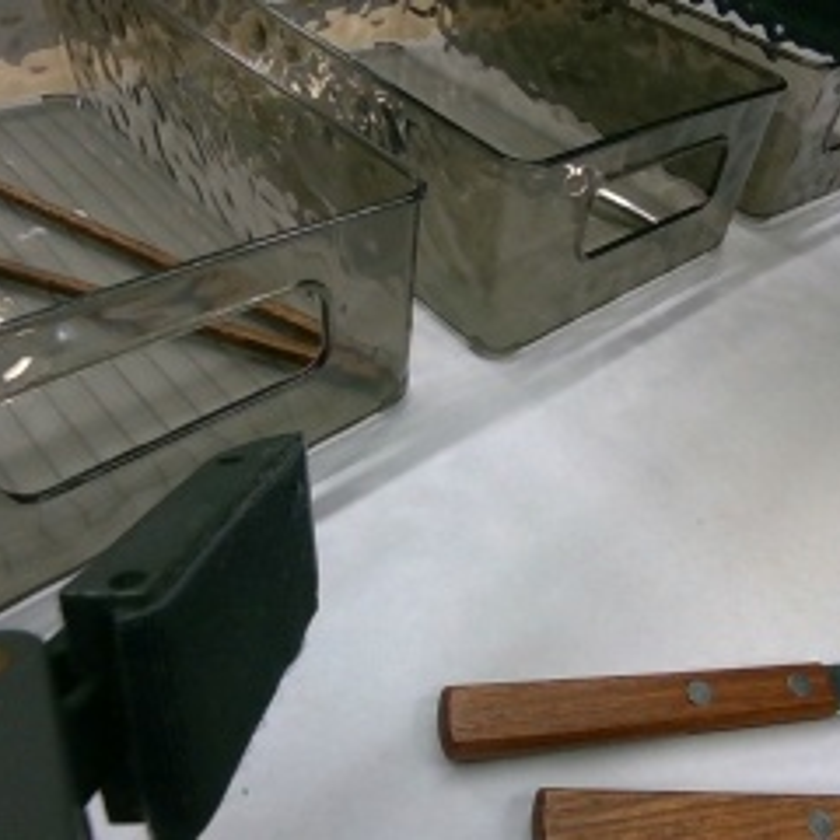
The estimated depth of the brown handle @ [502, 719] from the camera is 0.171 m.
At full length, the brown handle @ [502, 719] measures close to 0.096 m.
